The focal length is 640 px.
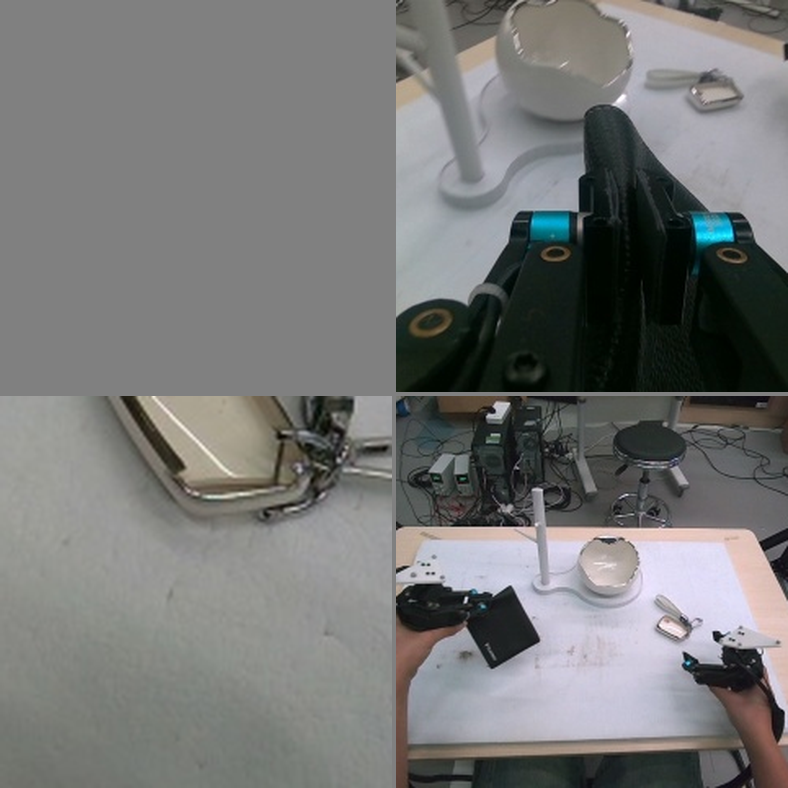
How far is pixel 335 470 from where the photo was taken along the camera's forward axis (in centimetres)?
16.6

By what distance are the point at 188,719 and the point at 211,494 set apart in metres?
0.054

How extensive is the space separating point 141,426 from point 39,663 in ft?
0.217

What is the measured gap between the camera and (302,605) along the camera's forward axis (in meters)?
0.156

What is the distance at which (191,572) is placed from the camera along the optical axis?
0.155 m

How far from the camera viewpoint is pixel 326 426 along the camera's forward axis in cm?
17.5

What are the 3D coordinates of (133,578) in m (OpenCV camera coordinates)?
(-0.015, -0.003, 0.152)

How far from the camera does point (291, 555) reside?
162 millimetres

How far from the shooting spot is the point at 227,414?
0.561 feet

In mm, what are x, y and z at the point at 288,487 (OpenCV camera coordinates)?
(23, -26, 160)

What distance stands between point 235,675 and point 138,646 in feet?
0.073

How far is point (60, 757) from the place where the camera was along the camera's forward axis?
128mm

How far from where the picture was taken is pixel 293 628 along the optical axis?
0.152 meters

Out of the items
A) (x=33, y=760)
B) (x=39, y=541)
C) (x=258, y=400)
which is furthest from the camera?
(x=258, y=400)

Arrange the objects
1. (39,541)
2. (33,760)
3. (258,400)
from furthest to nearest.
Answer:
(258,400)
(39,541)
(33,760)

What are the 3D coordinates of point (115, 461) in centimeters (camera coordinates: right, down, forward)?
(-2.2, -3.6, 17.0)

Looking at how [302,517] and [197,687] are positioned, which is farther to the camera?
[302,517]

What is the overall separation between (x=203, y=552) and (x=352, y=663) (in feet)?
0.142

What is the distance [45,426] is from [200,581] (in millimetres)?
65

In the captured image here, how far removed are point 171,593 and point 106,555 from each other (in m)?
0.019

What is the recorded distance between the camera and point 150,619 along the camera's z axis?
147 millimetres

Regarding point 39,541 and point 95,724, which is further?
point 39,541
